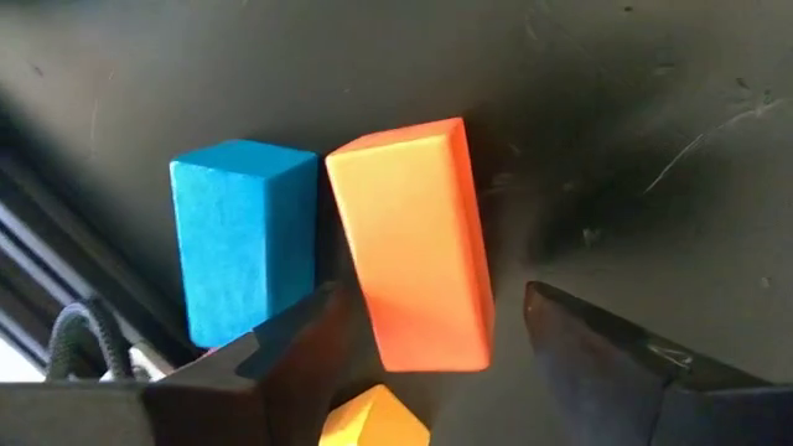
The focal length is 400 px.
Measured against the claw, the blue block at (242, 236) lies left.
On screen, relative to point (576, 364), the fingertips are higher.
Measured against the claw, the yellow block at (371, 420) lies left.
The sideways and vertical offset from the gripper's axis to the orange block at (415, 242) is 0.7cm left and 2.3cm up.
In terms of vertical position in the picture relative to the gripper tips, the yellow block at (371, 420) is further down.
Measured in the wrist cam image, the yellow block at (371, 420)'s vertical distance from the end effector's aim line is 5.1cm down.
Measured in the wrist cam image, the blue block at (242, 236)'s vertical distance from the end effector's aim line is 1.9cm up.
